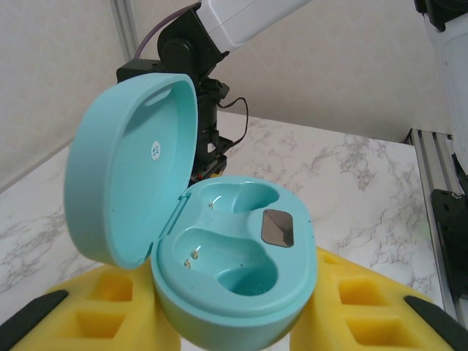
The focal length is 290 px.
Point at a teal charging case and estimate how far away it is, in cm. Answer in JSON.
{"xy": [228, 241], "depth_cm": 7.2}
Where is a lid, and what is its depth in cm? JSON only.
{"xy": [132, 153], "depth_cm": 7.0}
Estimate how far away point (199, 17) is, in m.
0.275
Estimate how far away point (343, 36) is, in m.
0.585
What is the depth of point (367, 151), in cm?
58.7
